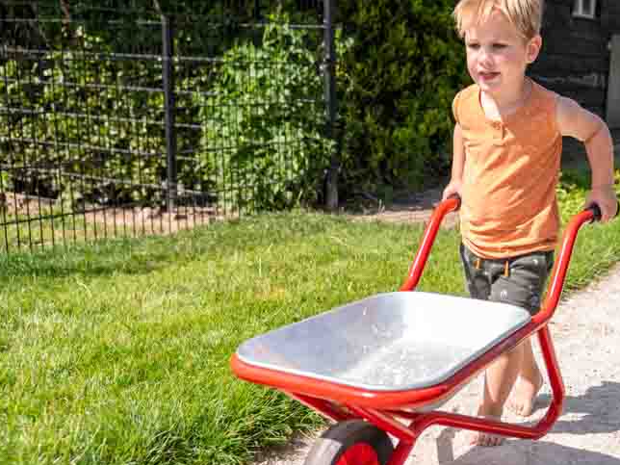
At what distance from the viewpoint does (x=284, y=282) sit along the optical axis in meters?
4.82

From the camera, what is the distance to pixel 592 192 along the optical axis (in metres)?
2.85

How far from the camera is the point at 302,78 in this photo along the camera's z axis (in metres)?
7.03

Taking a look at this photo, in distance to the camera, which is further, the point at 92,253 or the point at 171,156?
the point at 171,156

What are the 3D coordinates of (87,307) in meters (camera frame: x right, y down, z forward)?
(-1.10, 0.37, 4.35)

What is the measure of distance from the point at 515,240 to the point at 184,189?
5140 millimetres

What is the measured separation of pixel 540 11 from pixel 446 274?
2.59 metres

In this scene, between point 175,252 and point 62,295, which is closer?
point 62,295

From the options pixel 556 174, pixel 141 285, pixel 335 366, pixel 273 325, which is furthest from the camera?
pixel 141 285

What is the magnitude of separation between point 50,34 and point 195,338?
5235 millimetres

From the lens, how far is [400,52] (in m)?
7.62

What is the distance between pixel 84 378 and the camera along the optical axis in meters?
3.37

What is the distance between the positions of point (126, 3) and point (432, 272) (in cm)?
415

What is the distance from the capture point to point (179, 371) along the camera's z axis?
3.44 metres

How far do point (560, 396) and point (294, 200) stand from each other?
180 inches

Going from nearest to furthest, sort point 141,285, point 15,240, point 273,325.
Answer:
point 273,325, point 141,285, point 15,240

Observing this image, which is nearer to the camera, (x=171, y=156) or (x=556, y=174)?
(x=556, y=174)

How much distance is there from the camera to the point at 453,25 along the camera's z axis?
25.7 ft

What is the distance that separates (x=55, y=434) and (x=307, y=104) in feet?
15.4

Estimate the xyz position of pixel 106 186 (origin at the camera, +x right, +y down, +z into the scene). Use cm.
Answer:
(-187, -43, 809)

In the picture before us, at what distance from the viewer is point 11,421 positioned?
2.95 metres

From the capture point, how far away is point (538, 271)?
2.97 m

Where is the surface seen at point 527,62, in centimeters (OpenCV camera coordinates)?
(73, -57, 282)
